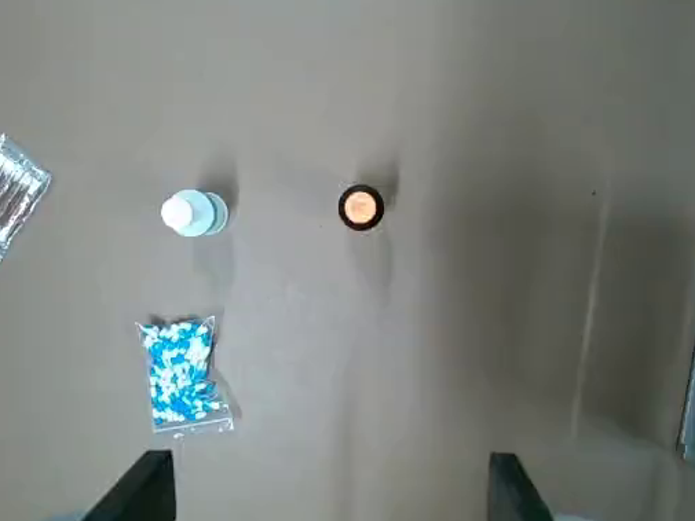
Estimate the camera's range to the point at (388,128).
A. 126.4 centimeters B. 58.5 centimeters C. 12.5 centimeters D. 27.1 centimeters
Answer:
B.
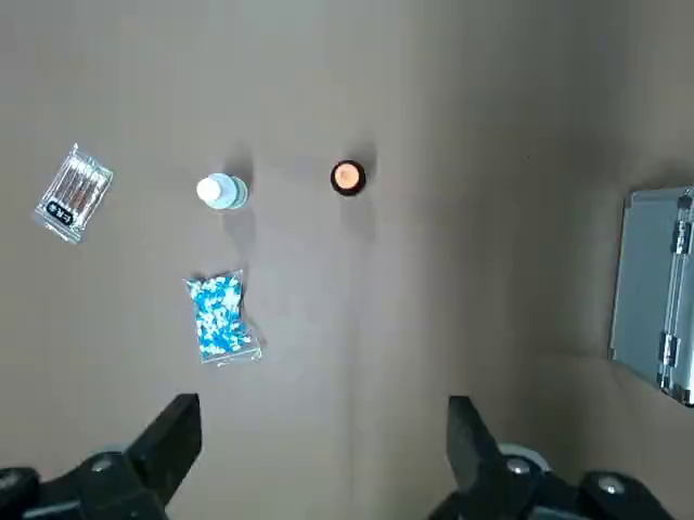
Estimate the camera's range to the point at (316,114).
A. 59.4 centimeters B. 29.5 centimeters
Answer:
A.
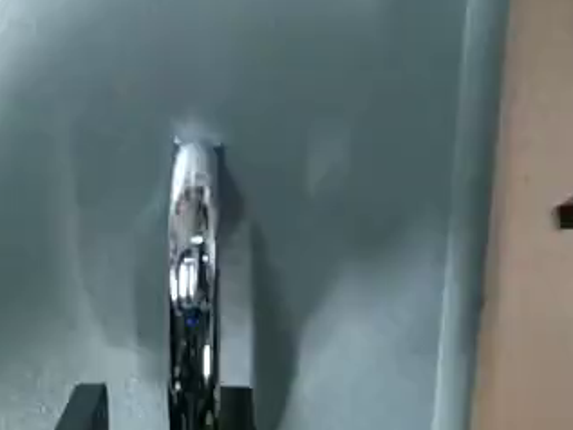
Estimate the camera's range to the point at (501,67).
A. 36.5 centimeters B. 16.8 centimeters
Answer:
B.
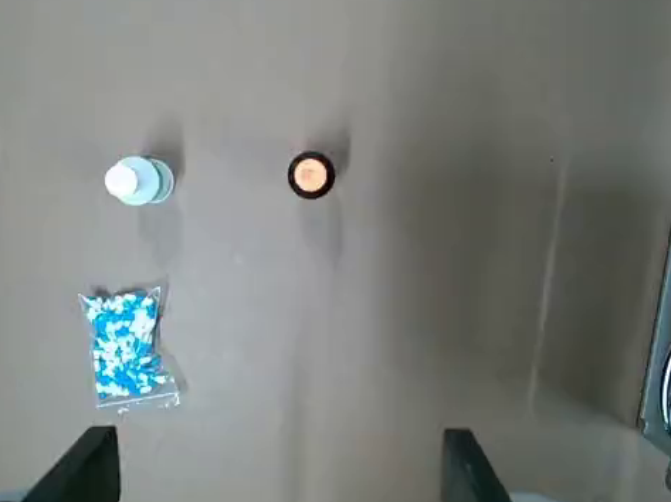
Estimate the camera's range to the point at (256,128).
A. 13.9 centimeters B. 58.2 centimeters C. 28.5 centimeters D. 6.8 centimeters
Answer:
B.
